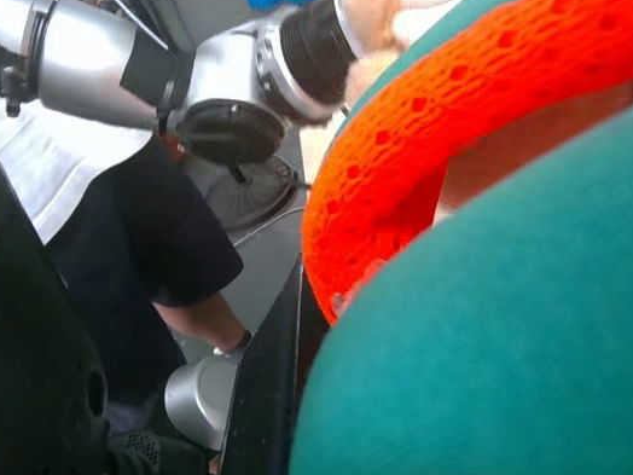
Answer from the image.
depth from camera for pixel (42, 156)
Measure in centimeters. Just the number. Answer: 54.6
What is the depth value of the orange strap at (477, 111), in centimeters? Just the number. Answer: 5.8
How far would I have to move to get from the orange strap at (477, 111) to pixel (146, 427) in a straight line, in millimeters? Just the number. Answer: 461
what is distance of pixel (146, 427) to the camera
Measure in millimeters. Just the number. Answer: 440
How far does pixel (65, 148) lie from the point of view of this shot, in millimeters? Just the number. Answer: 561
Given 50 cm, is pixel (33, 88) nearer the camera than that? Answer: Yes.
